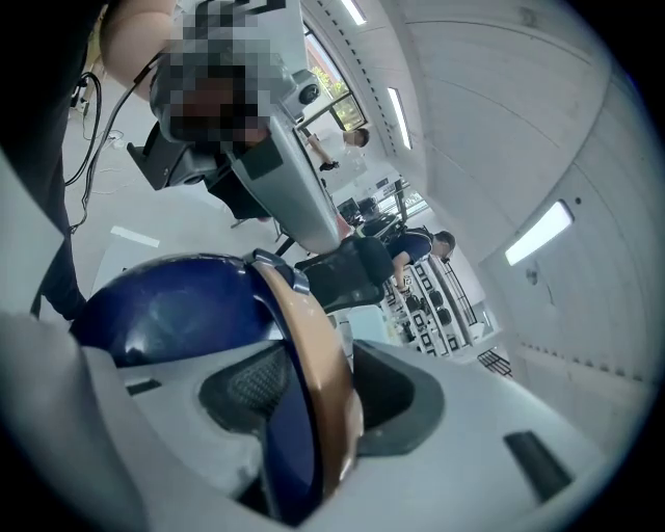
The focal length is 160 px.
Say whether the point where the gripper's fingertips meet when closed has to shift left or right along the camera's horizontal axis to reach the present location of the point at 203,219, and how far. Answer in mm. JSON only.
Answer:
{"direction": "left", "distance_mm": 1149}

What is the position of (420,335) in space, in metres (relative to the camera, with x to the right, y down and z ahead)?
(1.647, 1.225, 2.335)

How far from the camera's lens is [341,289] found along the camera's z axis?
103.2 cm

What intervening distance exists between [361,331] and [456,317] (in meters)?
1.798

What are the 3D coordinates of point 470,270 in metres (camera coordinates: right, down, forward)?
(6.479, 0.290, 5.537)

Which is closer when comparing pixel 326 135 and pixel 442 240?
pixel 442 240

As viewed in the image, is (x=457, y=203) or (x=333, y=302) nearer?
(x=333, y=302)

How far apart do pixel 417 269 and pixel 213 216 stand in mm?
3193

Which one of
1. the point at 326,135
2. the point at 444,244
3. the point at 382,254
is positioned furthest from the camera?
the point at 326,135

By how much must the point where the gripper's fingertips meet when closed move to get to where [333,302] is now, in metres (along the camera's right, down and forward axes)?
(0.061, 0.204, 0.917)

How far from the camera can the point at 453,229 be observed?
2668mm

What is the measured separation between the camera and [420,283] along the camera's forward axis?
257.4 cm

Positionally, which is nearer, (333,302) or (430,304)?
(333,302)

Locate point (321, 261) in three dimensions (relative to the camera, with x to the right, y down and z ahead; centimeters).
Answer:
(-2.5, -2.2, 119.0)

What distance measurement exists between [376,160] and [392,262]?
4253mm

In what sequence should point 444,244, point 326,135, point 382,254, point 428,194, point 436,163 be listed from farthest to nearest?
1. point 428,194
2. point 436,163
3. point 326,135
4. point 444,244
5. point 382,254

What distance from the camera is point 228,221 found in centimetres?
151.5

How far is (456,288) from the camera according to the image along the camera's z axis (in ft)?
19.205

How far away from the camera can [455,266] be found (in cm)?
593.0

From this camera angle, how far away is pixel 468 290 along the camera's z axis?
5.542 metres

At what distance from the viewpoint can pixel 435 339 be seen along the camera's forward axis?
221.4 cm

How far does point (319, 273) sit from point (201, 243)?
41.66 inches

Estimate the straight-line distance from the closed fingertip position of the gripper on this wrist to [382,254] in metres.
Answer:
0.941

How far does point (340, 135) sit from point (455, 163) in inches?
70.74

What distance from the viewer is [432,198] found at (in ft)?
9.758

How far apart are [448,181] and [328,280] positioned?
289.9 centimetres

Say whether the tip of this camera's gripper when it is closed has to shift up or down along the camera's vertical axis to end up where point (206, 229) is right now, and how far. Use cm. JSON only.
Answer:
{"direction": "up", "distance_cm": 38.0}
